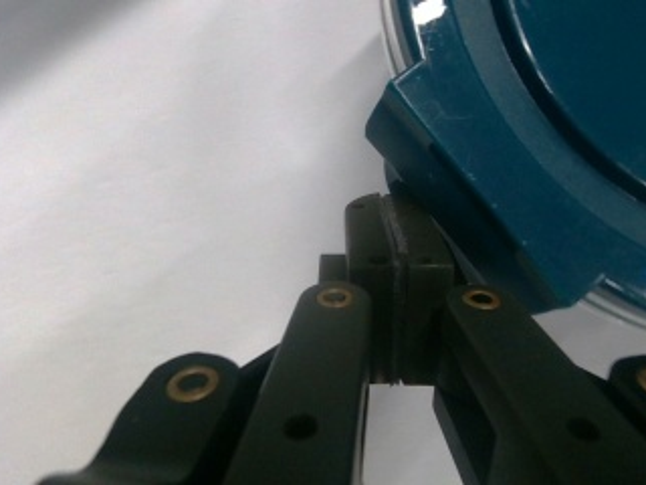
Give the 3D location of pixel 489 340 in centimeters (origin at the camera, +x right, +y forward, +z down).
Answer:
(2.6, 6.6, 1.5)

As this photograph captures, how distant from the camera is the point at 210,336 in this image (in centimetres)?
13.2

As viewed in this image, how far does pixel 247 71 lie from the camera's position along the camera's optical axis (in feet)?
0.494

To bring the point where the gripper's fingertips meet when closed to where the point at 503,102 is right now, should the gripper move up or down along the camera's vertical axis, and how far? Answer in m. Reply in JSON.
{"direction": "up", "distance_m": 0.025}

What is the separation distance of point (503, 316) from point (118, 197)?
0.118m

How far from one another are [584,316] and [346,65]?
11.9cm

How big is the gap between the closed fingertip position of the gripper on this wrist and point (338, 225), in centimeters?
3.6

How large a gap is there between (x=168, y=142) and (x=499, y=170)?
4.09 inches

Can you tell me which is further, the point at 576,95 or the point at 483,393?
the point at 576,95

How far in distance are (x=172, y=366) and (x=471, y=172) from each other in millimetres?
64

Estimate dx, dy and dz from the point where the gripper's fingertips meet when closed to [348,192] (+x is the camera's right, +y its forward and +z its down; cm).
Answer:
(-0.4, 3.8, -1.2)

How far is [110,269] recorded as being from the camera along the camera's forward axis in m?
0.134

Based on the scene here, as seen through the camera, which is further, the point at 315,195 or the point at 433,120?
the point at 315,195

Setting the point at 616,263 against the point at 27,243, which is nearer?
the point at 616,263

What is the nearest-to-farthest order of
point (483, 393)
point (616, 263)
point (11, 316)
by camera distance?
point (483, 393), point (616, 263), point (11, 316)

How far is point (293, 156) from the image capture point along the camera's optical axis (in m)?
0.146

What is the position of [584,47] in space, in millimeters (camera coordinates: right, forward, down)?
(56, 89, -42)

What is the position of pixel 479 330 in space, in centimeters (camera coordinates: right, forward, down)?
(2.5, 6.9, 1.4)

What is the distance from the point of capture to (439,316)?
8.3cm

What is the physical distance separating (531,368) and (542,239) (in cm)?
3.4

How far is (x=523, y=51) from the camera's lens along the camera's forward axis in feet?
0.295

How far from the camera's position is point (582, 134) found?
0.088 meters

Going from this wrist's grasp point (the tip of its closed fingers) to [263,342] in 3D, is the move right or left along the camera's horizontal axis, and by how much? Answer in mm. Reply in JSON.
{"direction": "left", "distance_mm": 30}

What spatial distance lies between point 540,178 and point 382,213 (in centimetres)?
3.6

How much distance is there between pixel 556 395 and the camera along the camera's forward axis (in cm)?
5.5

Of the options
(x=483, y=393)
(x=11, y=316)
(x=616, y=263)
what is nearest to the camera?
(x=483, y=393)

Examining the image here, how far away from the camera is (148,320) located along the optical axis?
0.132 meters
